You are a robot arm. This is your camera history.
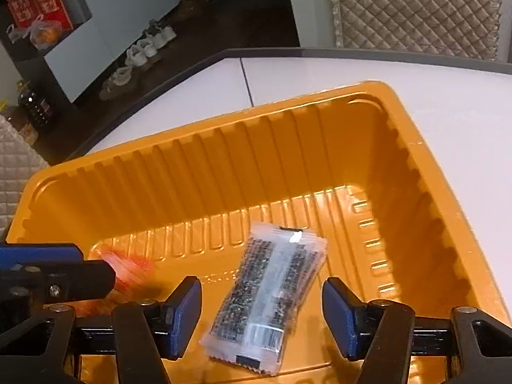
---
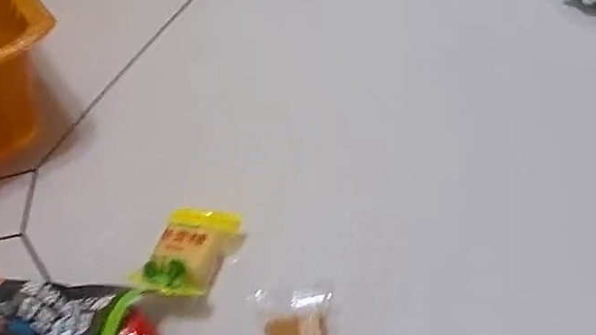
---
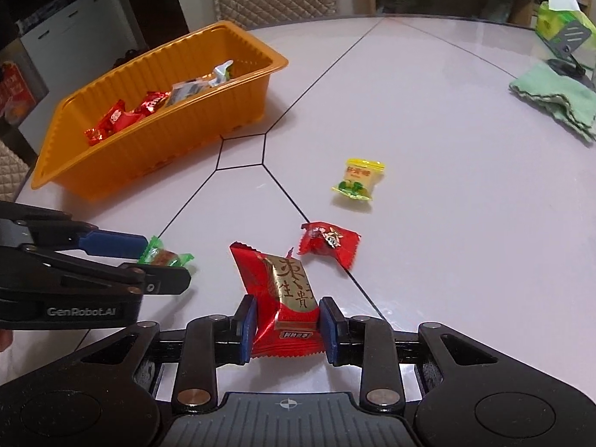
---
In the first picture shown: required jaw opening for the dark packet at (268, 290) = 4.0 centimeters.
